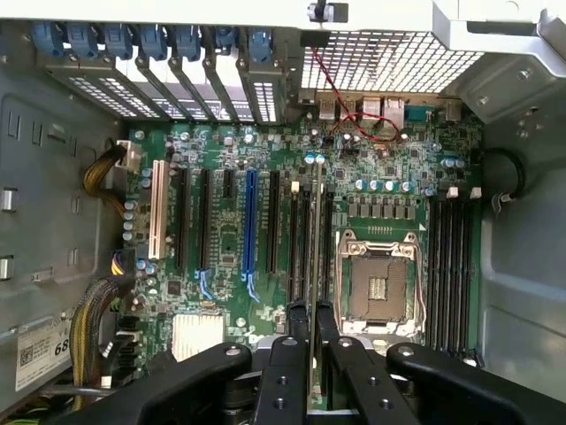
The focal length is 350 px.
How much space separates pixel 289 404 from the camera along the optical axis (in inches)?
2.99

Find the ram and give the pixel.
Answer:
(316,230)

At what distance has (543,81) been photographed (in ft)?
0.621

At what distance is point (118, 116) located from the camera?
0.304 meters

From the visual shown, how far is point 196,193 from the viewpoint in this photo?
1.032ft

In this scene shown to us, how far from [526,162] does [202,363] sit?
0.889 ft

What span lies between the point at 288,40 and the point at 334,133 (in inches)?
4.89

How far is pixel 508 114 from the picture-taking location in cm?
23.8

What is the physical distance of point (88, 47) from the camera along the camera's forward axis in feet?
0.642

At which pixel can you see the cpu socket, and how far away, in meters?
[378,285], 0.309 meters

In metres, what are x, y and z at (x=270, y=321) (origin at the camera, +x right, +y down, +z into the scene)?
(-0.011, 0.094, 0.311)

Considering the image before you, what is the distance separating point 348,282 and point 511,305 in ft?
0.414

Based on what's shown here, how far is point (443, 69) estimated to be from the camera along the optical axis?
23.4cm

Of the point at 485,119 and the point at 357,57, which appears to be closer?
the point at 357,57

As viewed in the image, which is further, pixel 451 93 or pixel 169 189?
pixel 169 189

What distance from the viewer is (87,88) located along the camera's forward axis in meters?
0.238

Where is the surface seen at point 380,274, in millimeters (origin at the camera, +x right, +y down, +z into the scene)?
(87, 52, 309)

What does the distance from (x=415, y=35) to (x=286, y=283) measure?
0.212 meters

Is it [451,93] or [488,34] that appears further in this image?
[451,93]
